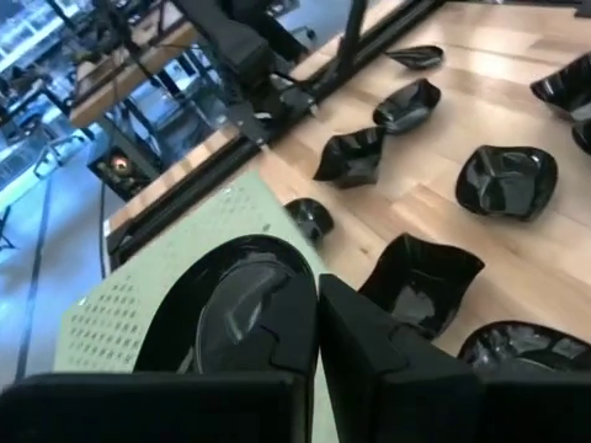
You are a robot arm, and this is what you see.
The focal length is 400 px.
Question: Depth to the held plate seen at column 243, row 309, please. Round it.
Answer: 11 cm

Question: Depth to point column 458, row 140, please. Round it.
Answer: 48 cm

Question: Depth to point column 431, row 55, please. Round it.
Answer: 61 cm

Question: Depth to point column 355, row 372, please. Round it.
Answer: 7 cm

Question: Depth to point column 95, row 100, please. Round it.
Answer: 172 cm

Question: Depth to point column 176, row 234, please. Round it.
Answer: 36 cm

